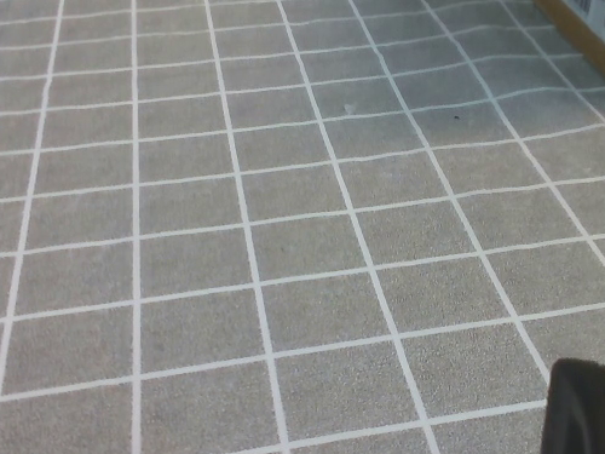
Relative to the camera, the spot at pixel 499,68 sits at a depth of 17 in.
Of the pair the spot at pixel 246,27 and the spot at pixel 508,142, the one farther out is the spot at pixel 246,27.
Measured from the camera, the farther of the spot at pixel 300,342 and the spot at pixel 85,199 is the spot at pixel 85,199.
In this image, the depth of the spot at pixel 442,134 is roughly 15 in.
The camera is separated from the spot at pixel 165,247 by 13 in.
